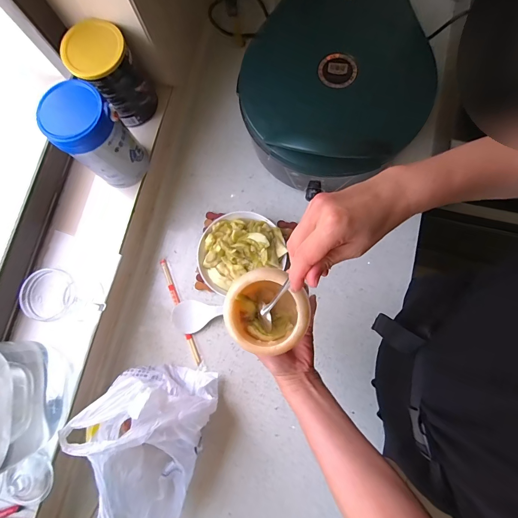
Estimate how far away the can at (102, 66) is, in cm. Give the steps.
Edges: (70, 27), (155, 112)
Physical size ≈ 21.2 cm
Size in pixels = sqrt((155 - 70)^2 + (112 - 27)^2) = 120 px
Focal length ≈ 320 px
Depth = focal length * physical size / size in pixels = 320 * 21.2 / 120 = 56.5 cm
